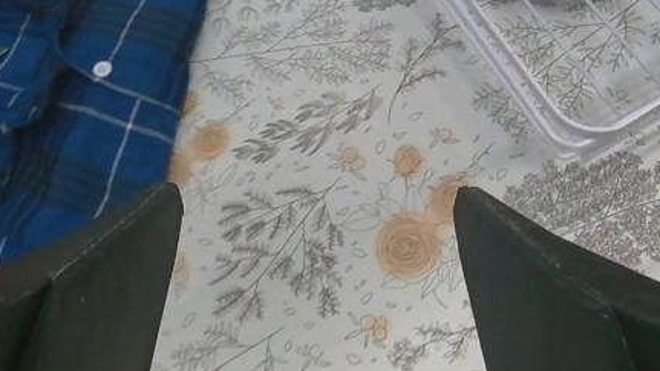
Tell me how much farther the gripper must advance to line up with the rack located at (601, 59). (in centimeters) No need to be exact. Spell it out.
Twenty centimetres
In this picture, the blue plaid shirt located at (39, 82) is left of the gripper or right?
Left
Along the approach axis only, how far from the fingertips to the blue plaid shirt in centimeters? No need to be exact. Spell it out.
Twenty-two centimetres
does the gripper need to shift left to line up with the rack
Yes or no?
No
